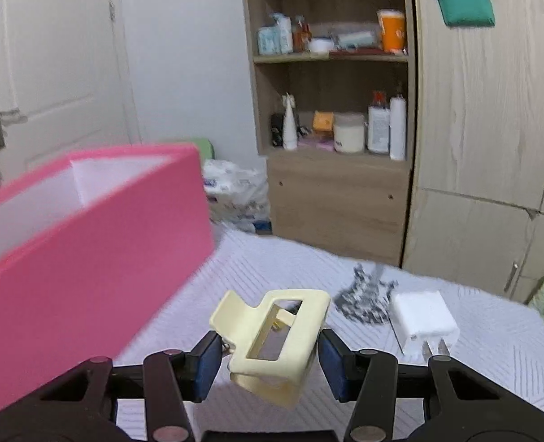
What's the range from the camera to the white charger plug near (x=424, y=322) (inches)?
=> 7.9 in
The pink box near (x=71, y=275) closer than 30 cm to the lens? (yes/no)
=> yes
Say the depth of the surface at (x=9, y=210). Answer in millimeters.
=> 286 mm
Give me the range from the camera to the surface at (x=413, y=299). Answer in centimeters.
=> 22.3 cm
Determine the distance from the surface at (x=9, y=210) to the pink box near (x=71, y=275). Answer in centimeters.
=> 21.2 cm
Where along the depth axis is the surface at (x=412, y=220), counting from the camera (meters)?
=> 0.916 m
